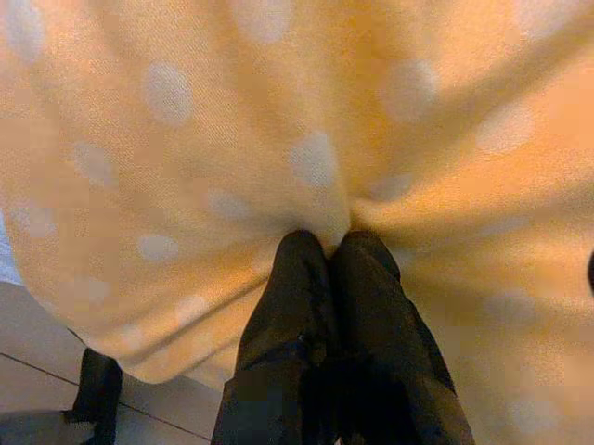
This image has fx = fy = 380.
Estimate how far from the lens the point at [448, 262] is. Give it in cm. Roughly is fine.

about 9 centimetres

Can you estimate how far the point at [488, 19] is from the point at [373, 298] in cm? Roughly is fine.

about 5 centimetres

I need to know if the point at [358, 225] is closer than 6 centimetres to the camera.

no

I'm wondering how far the point at [358, 225] is from the point at [430, 40]. Give it in cm. Roughly is fine.

about 4 centimetres

